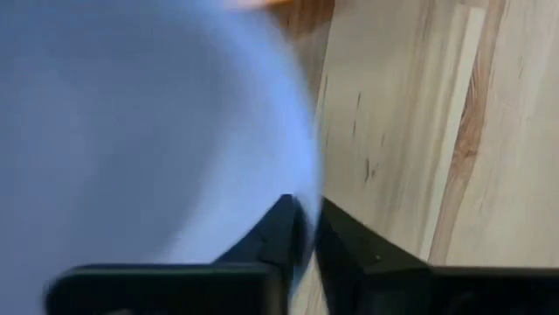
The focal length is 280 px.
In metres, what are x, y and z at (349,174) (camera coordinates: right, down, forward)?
(0.039, 0.008, 0.163)

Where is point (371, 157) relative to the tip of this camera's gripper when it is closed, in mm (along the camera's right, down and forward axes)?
(42, -21, 54)

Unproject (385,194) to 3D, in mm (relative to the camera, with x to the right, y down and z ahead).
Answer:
(61, 20, 167)

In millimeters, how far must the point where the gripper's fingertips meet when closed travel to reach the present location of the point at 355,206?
65

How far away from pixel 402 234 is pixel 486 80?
4.09 inches

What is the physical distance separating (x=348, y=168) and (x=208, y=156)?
7.9cm

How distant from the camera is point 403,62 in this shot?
159mm

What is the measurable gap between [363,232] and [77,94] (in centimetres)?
15.4

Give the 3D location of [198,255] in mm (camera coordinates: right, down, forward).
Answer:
(-43, 49, 145)

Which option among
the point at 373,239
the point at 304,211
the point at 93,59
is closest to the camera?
the point at 373,239

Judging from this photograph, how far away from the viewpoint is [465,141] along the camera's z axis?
6.63 inches

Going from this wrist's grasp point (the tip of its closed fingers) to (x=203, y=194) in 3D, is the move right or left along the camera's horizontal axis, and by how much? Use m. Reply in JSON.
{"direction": "left", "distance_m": 0.052}

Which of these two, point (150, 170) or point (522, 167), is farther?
point (522, 167)

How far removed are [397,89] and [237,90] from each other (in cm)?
9.1

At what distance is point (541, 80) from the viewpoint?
0.169 m

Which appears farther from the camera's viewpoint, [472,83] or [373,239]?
[472,83]

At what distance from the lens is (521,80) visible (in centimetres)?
16.8

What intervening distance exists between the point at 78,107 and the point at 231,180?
88mm

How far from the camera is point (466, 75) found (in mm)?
164

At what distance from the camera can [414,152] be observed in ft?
0.544

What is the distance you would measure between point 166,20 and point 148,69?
0.083ft

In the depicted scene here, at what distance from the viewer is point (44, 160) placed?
14.7 cm

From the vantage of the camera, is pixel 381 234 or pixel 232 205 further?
pixel 381 234

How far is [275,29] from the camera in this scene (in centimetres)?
15.0

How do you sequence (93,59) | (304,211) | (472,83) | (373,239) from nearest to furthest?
(373,239), (304,211), (93,59), (472,83)

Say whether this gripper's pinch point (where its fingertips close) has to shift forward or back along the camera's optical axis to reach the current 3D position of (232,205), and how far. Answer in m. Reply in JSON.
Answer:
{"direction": "forward", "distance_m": 0.034}

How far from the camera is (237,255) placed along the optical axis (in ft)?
0.205
